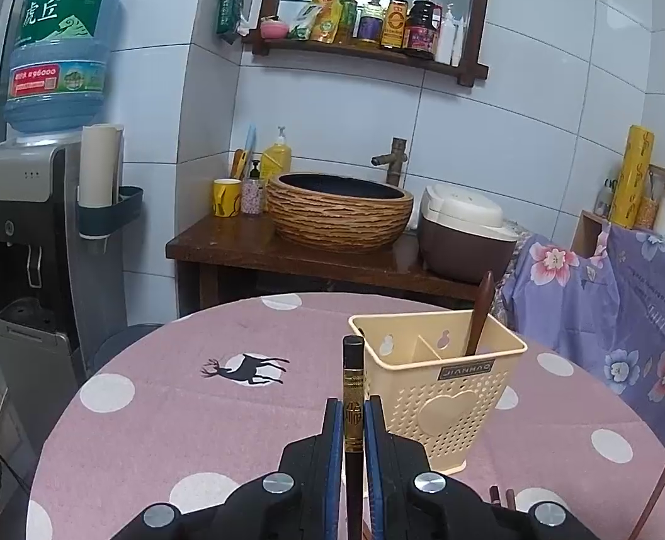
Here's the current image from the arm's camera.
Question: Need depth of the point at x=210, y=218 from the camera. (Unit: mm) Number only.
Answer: 1090

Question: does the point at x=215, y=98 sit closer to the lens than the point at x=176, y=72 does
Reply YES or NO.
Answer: NO

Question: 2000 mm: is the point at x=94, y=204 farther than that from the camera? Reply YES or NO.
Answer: NO

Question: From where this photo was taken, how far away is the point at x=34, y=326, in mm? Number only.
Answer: 717

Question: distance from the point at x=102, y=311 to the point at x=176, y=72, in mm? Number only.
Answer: 618

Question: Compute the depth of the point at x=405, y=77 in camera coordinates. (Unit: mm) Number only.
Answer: 1130

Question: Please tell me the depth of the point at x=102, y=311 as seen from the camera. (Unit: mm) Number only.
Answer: 870

